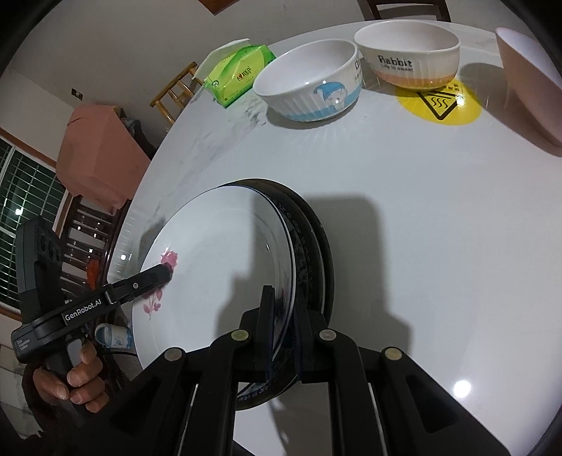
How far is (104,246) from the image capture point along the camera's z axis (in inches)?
75.45

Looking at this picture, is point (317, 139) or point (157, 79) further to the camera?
point (157, 79)

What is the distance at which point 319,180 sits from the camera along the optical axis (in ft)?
0.59

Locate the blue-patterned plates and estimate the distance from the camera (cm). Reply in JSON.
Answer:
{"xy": [305, 253], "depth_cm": 12.5}

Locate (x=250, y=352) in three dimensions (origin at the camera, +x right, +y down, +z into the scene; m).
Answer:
(-0.011, 0.042, 0.072)

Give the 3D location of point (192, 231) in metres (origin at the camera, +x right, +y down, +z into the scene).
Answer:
(-0.081, -0.007, 0.189)

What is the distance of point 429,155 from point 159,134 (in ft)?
8.07

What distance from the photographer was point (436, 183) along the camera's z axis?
125 millimetres

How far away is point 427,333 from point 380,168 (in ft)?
0.41

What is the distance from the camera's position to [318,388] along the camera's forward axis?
121 mm

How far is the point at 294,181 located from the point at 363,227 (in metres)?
0.08

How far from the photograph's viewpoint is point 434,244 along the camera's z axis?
0.12 metres

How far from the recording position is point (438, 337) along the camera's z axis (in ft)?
0.32

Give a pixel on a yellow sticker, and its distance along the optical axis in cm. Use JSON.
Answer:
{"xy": [439, 102], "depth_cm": 13.7}

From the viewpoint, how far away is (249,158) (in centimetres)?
24.0

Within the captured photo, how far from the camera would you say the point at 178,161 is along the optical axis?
0.36 m

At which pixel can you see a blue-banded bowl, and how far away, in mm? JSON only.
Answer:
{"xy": [309, 84], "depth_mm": 139}

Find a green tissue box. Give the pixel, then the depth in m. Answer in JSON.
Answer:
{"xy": [238, 74], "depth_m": 0.285}

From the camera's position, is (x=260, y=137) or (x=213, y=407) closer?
(x=213, y=407)

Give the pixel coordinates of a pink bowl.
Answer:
(530, 70)

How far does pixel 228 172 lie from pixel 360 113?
0.17 m

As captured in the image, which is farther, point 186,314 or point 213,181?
point 213,181

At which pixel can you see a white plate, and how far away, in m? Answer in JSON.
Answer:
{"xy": [218, 267], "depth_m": 0.170}
